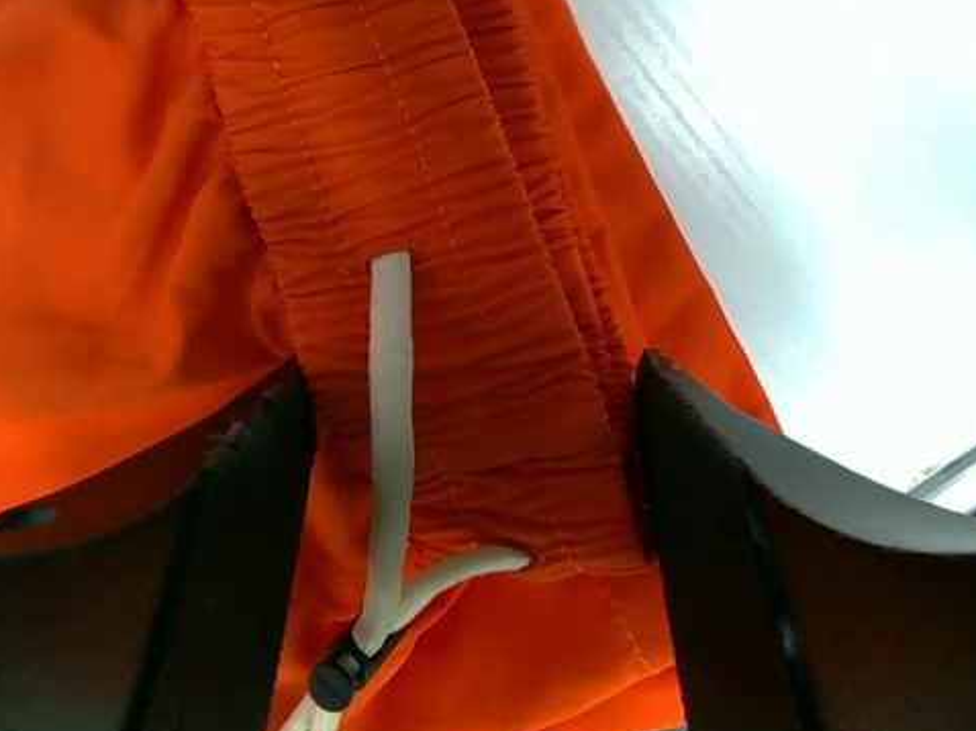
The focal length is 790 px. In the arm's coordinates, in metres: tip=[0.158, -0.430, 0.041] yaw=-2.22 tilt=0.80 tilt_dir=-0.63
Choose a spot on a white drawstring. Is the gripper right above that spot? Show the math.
White drawstring: at (391, 607)
Where the gripper would land: (462, 371)
Error right in the picture ≈ -0.011 m
Error up in the picture ≈ -0.035 m
Picture right, in the arm's axes = (cos(yaw), sin(yaw)) = (cos(-2.22), sin(-2.22)) = (-0.605, -0.797)
Picture up, in the arm's axes = (-sin(yaw), cos(yaw)) = (0.797, -0.605)
Move = error right × picture right + error up × picture up = -0.011 × (-0.605, -0.797) + (-0.035) × (0.797, -0.605) = (-0.021, 0.030) m
New position = tip + move = (0.158, -0.430) + (-0.021, 0.030) = (0.137, -0.400) m
Length of the move = √((-0.021)² + 0.030²) = 0.037 m
Lined up (within 0.02 m)? 0.037 ≥ 0.02, so no
